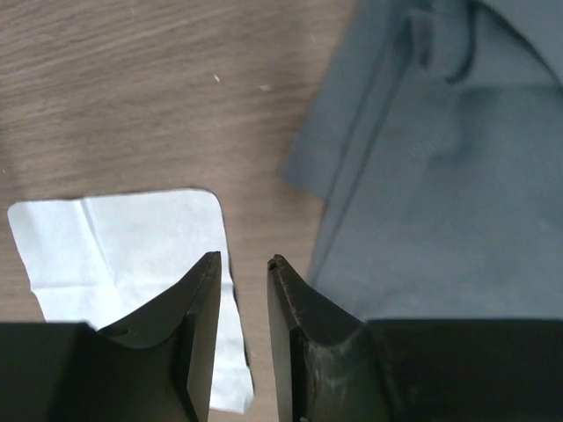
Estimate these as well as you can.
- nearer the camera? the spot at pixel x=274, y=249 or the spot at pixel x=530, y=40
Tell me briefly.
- The spot at pixel x=530, y=40 is closest.
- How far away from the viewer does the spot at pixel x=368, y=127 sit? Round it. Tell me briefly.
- Close to 0.15m.
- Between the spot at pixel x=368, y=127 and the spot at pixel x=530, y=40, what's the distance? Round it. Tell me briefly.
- About 0.06m apart.
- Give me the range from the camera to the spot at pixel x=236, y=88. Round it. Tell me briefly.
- About 0.16m.
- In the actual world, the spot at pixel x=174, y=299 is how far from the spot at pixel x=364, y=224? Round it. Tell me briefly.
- It comes to 0.10m.
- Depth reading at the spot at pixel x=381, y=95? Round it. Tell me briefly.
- It's 0.15m away.
